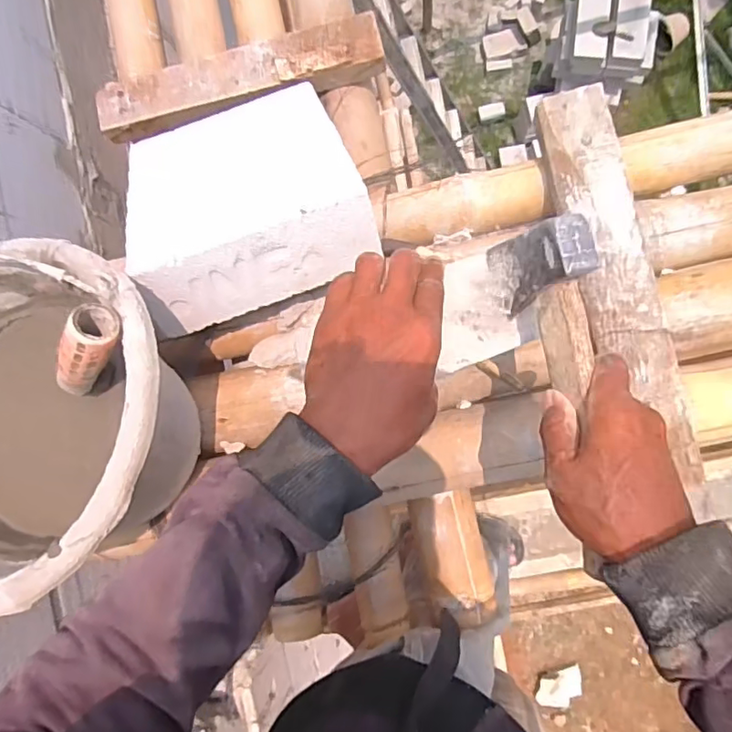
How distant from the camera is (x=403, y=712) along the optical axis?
1.280 feet

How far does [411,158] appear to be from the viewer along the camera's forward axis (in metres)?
2.105

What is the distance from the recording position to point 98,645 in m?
0.281

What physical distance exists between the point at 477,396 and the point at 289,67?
383mm

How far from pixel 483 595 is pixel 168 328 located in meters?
0.400

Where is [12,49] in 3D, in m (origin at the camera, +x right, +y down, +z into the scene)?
(-0.444, -0.397, 0.713)

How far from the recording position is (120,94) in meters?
0.618

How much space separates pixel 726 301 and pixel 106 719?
0.536 meters

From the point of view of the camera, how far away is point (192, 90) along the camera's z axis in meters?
0.601

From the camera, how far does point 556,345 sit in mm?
363

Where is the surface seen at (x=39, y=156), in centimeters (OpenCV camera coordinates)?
(-41.8, -26.9, 72.9)

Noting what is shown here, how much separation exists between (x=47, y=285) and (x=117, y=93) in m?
0.293

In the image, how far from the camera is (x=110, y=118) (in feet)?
2.011

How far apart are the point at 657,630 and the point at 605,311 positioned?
0.876ft

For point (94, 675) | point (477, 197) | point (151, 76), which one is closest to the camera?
point (94, 675)

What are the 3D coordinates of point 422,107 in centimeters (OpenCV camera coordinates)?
(25.1, -115.8, 255.4)

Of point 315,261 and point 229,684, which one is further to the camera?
point 229,684

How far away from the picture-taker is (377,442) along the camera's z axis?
1.064 ft

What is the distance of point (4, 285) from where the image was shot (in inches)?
17.13

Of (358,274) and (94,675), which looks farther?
(358,274)

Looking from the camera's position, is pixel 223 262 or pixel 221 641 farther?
pixel 223 262

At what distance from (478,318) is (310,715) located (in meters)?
0.312

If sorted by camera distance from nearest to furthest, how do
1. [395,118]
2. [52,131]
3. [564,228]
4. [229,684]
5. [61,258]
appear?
[564,228]
[61,258]
[52,131]
[229,684]
[395,118]
